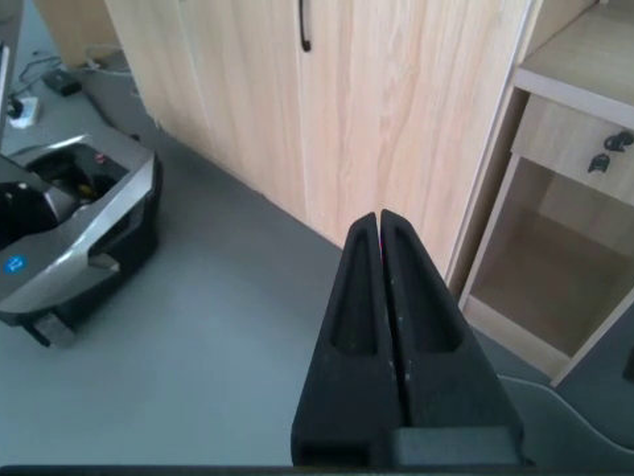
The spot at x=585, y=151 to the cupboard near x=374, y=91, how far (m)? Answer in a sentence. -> Measured in 3D, the distance from the spot at x=585, y=151 to the cupboard near x=374, y=91 is 0.363 m.
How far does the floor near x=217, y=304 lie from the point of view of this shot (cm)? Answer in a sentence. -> From the lens, the floor near x=217, y=304 is about 112.2 cm away.
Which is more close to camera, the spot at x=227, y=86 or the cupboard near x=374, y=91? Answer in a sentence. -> In the depth comparison of the spot at x=227, y=86 and the cupboard near x=374, y=91, the closer one is the cupboard near x=374, y=91.
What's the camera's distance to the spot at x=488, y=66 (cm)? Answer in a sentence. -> The camera is separated from the spot at x=488, y=66 by 65.7 cm.
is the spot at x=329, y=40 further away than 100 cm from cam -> nope
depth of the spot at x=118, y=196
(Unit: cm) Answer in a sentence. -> The distance from the camera to the spot at x=118, y=196 is 103.5 cm.
